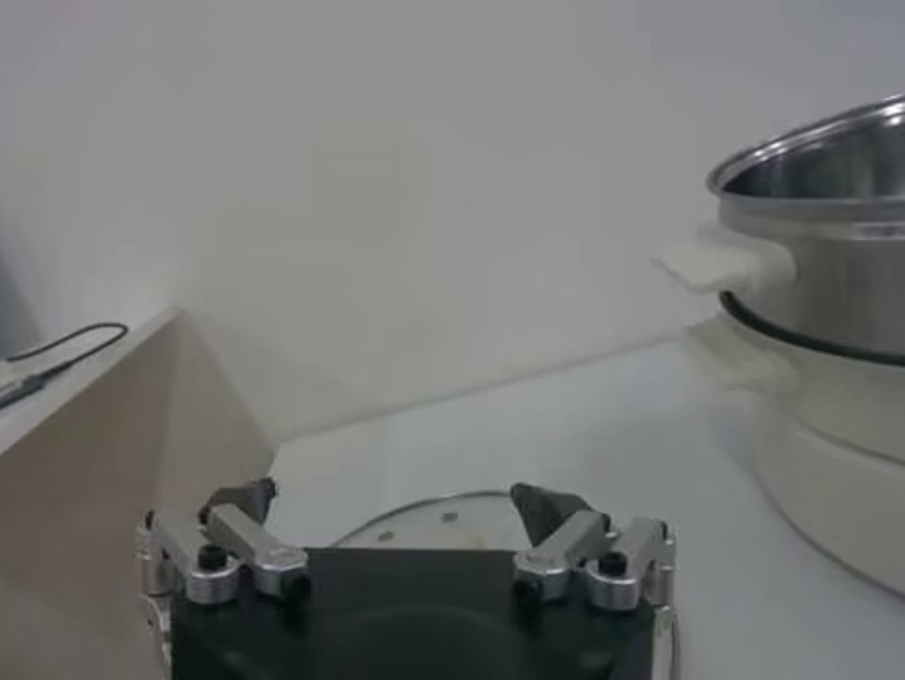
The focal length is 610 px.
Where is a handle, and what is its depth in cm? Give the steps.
Position in the image: (724, 261)
Opposite edges: (652, 259), (791, 259)
Span in the image = 791 - 652 = 139 px
True span ≈ 7.8 cm
Distance = focal length * true span / span in the image = 610 * 7.8 / 139 = 34.2 cm
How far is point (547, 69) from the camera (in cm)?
60.5
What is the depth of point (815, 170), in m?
0.41
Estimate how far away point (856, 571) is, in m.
0.35
